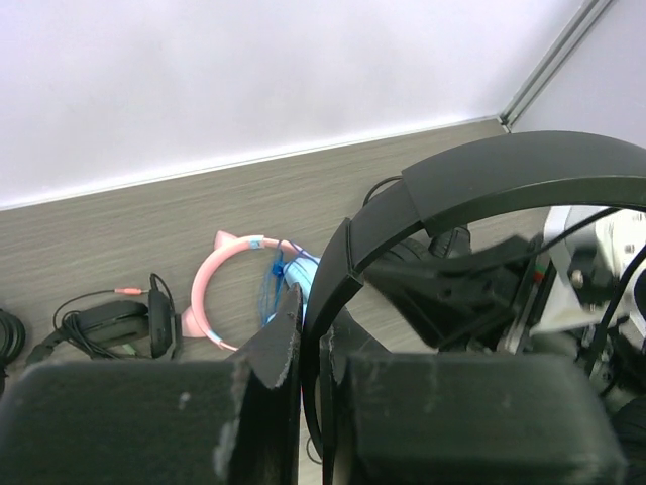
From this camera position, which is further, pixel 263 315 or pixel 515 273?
pixel 263 315

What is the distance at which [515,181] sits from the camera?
72 mm

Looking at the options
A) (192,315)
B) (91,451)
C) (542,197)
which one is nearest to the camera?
(91,451)

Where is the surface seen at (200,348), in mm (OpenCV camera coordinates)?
(-170, 142, 544)

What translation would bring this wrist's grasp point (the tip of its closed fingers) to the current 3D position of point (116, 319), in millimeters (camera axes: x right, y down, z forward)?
(-248, 73, 328)

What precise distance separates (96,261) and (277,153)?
341 mm

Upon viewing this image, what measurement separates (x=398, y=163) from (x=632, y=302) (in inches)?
23.79

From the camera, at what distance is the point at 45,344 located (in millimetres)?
468

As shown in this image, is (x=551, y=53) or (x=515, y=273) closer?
(x=515, y=273)

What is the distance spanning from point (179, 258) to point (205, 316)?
10.3 cm

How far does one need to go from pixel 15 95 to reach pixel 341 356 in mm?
564

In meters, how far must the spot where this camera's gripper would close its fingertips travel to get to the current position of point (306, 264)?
0.40

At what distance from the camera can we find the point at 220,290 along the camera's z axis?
58.5 centimetres

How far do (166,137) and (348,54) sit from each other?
302mm

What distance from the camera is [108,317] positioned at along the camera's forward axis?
1.561ft

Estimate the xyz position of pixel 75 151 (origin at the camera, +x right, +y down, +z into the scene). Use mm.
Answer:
(-355, -133, 560)

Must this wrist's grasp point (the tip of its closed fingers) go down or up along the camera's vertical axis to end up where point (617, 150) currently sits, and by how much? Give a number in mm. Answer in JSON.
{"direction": "up", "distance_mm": 36}

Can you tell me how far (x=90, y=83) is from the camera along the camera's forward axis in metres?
0.48

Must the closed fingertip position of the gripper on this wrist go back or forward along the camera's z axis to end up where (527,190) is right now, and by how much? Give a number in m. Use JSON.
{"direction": "back", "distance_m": 0.079}

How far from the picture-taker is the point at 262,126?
0.65 meters

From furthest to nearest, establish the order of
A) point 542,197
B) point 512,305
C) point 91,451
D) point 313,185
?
point 313,185, point 512,305, point 542,197, point 91,451

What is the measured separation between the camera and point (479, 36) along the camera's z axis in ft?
2.12

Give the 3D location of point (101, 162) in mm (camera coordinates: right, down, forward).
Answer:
(-336, -124, 593)

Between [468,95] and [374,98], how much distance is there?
0.22 meters

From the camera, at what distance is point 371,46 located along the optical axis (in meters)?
0.59

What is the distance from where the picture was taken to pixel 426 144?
78.6 cm

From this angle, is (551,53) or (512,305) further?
(551,53)
